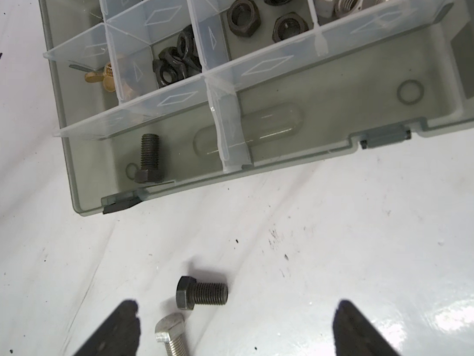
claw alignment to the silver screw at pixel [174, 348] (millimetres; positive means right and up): [-54, -164]
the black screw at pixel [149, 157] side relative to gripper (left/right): left
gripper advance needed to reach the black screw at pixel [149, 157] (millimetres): 162
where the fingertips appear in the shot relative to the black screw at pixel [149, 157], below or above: below
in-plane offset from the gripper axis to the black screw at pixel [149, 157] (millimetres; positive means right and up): [-76, -27]
